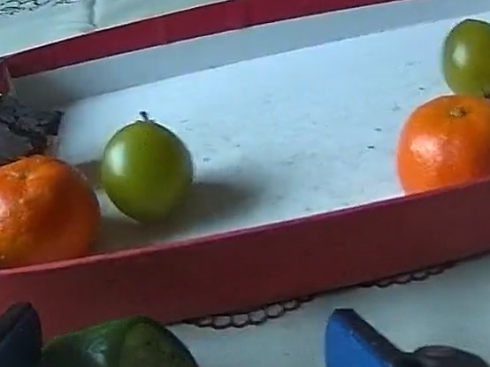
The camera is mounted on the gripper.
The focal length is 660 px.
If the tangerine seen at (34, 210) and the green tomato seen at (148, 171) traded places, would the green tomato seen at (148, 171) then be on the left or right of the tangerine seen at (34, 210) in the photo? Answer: left
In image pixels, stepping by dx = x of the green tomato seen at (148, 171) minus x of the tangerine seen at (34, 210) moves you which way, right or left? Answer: right
